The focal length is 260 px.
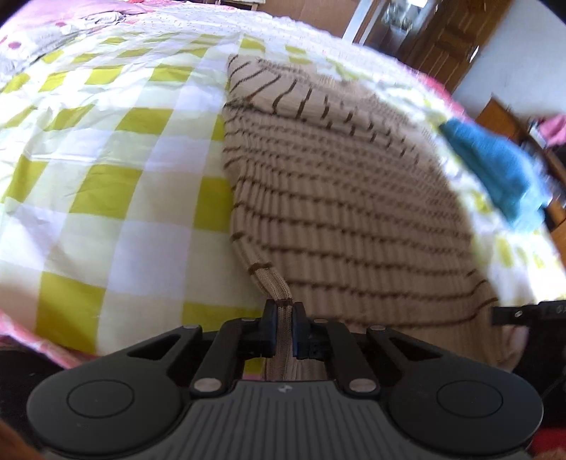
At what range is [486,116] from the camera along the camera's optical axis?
1216mm

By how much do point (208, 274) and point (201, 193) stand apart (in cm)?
7.3

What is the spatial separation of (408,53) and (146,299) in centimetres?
403.0

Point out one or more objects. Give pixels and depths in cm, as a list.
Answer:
- yellow-and-white checked sheet (107,183): 18.3 cm

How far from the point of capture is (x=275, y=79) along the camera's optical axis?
0.31 metres

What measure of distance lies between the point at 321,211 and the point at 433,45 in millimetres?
3259

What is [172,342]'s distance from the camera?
82 mm

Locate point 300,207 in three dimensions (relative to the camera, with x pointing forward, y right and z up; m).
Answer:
(0.227, 0.014, 0.033)

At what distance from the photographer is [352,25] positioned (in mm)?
1777

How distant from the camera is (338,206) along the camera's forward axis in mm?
242

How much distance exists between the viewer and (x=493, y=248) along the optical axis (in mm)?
322

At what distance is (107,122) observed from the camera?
220 mm

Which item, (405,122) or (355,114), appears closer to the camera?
(355,114)

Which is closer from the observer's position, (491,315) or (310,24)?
(491,315)

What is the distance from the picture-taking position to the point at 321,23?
1650mm

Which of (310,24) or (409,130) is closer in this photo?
(409,130)

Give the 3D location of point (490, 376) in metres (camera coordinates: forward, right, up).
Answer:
(0.050, 0.058, -0.037)

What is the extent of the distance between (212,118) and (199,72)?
110 mm
